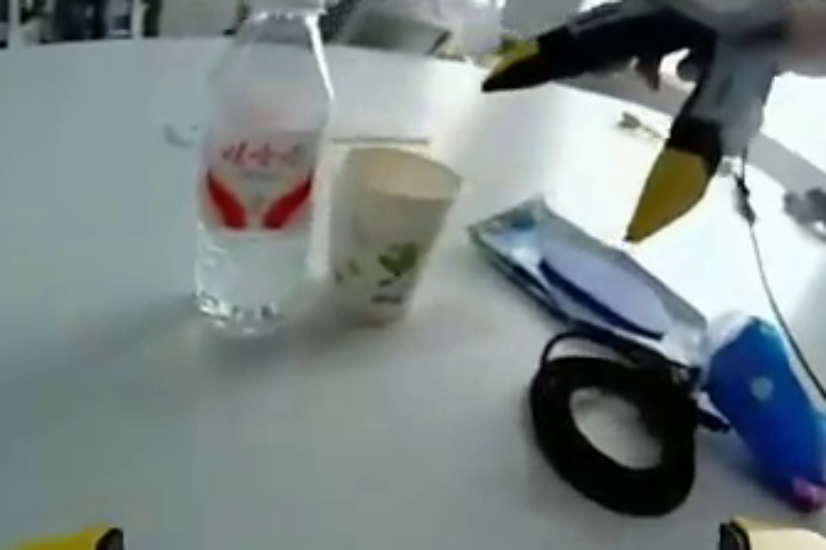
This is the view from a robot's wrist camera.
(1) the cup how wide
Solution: 0.055 meters
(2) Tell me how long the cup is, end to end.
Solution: 0.099 meters
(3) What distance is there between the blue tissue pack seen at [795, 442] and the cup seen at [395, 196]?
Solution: 0.277 meters
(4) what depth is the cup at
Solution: 0.245 meters
